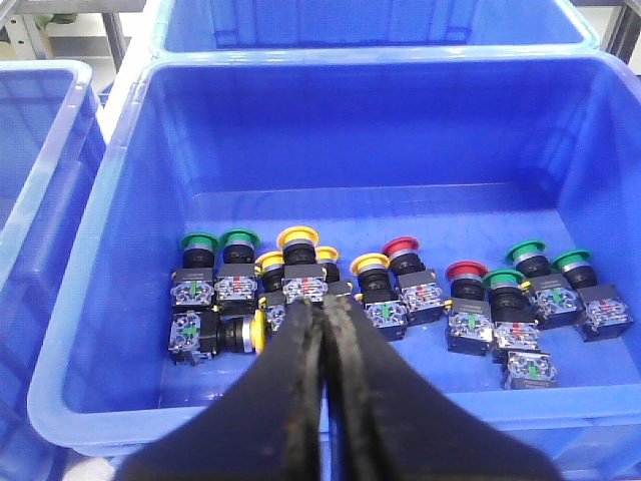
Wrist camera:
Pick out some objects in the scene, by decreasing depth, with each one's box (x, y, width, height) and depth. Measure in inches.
blue plastic bin: [152, 0, 447, 55], 21.2 in
blue plastic bin: [29, 48, 612, 432], 20.9 in
black cylindrical part with green cap: [220, 228, 40, 36], 18.2 in
black cylindrical part with green cap: [506, 238, 46, 40], 18.0 in
black cylindrical part with green cap: [180, 231, 39, 38], 18.0 in
black cylindrical part with green cap: [552, 249, 46, 41], 17.7 in
black cylindrical part with green cap: [484, 270, 51, 53], 16.7 in
blue plastic bin: [0, 61, 104, 420], 14.1 in

